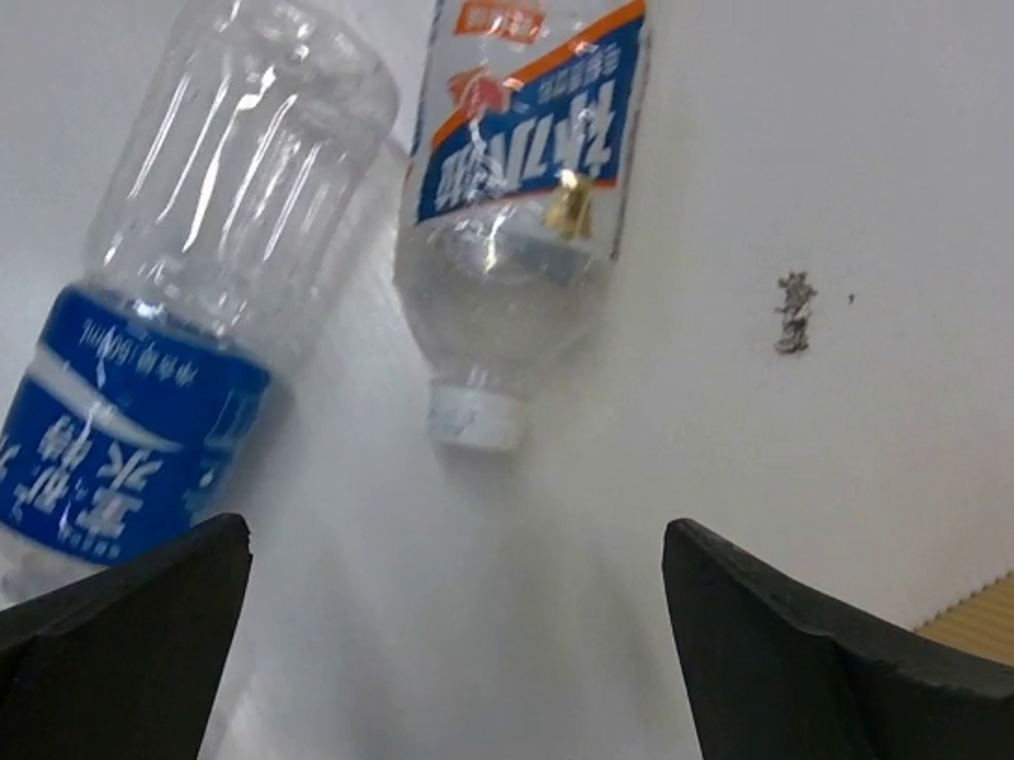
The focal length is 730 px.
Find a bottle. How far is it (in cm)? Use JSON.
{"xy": [268, 112], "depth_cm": 24.9}
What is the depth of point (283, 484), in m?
0.256
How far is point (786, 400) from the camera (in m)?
0.264
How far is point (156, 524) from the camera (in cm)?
20.6
